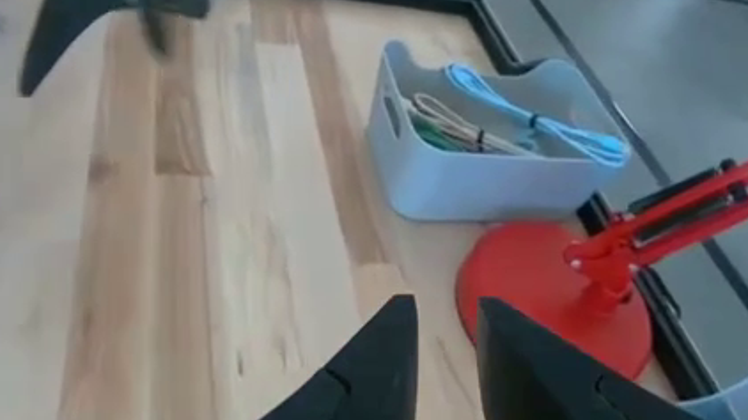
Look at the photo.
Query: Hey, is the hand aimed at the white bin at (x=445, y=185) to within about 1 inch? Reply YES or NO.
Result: NO
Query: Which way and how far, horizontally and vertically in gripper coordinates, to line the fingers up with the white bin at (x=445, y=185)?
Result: right: 1.1 inches and down: 2.8 inches
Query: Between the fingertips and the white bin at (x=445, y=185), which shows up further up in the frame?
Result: the white bin at (x=445, y=185)
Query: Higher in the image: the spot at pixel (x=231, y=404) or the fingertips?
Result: the fingertips
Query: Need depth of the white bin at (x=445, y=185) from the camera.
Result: 17.0 inches
